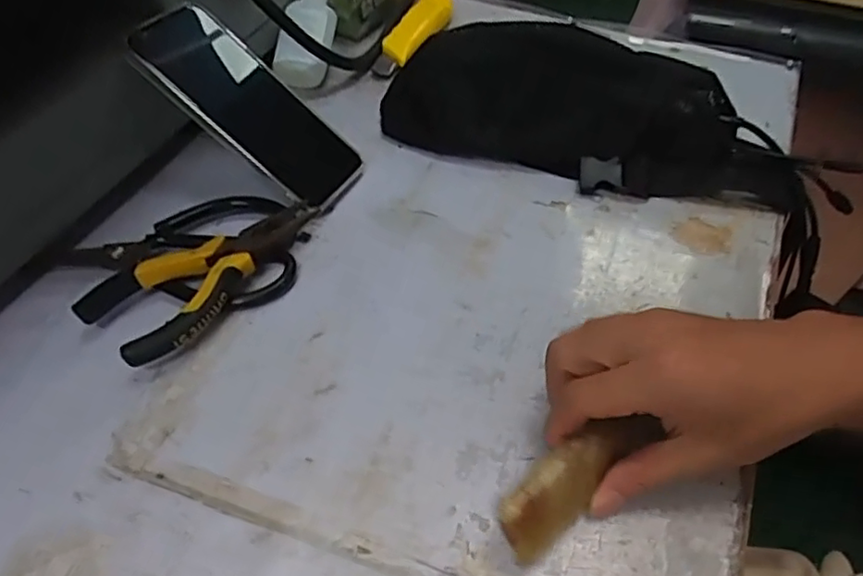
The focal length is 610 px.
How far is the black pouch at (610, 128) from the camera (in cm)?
49.0
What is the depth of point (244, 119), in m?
0.436
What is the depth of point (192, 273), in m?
0.381
